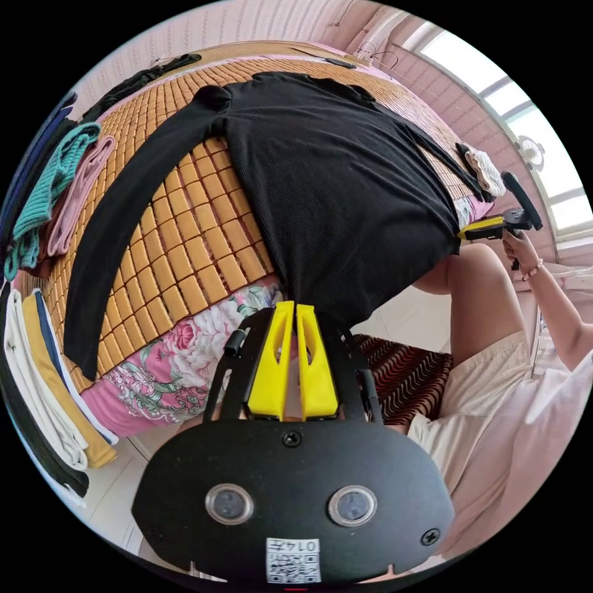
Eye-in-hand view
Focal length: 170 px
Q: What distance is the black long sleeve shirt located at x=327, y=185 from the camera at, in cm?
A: 24.6 cm or so.
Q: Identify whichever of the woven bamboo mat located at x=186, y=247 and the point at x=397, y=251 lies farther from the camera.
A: The point at x=397, y=251 sits farther back.
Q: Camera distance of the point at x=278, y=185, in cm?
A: About 23.7 cm from the camera.
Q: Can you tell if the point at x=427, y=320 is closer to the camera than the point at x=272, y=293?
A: no
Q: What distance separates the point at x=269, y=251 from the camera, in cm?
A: About 23.9 cm from the camera.
